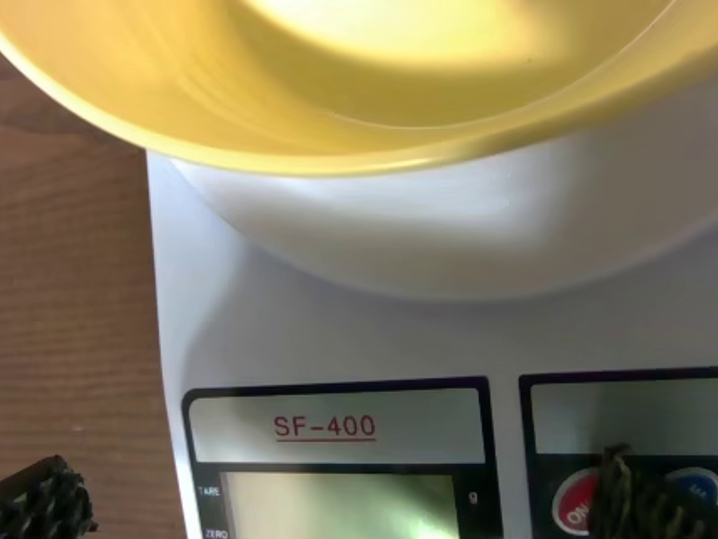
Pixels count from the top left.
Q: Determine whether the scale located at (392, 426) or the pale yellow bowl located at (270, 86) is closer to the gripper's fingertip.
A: the scale
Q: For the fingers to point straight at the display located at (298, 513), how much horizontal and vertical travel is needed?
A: 0.8 cm to the left, 2.1 cm down
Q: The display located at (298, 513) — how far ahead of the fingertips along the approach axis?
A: 1.5 cm
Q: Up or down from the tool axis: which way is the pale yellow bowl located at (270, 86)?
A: up
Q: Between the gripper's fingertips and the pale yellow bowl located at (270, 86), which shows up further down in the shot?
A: the gripper's fingertips
